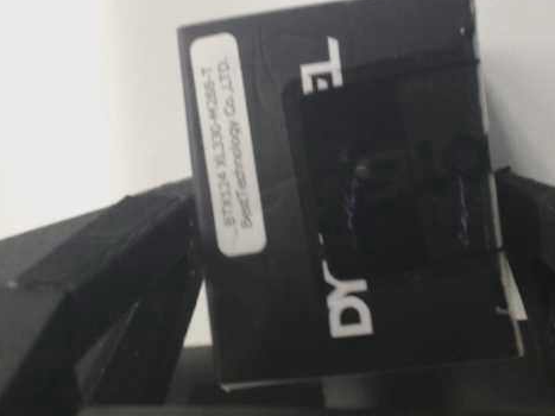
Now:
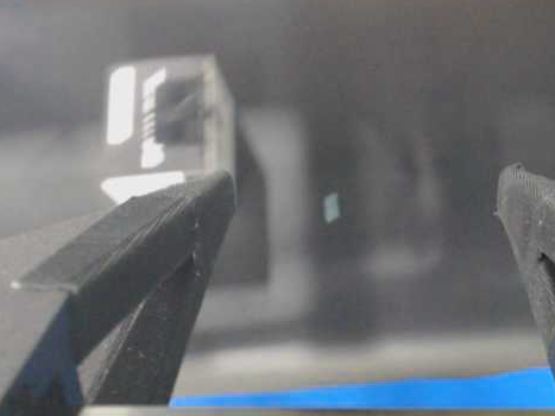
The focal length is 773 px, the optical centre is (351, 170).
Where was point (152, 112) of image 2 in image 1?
out of view
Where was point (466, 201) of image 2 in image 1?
out of view
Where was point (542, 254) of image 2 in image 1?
on the gripper
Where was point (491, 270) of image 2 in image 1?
out of view
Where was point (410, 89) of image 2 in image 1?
out of view
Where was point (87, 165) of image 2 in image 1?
out of view
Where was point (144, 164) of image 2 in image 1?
out of view
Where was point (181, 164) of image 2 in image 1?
out of view
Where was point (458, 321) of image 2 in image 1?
out of view
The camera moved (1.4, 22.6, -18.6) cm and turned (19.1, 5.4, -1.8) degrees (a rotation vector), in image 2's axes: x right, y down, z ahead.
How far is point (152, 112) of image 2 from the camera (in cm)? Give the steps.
Same point in image 1: out of view, so can't triangulate
Estimated depth ≈ 35.1 cm
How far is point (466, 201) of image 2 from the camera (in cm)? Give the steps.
Same point in image 1: out of view, so can't triangulate
Estimated depth ≈ 38.6 cm
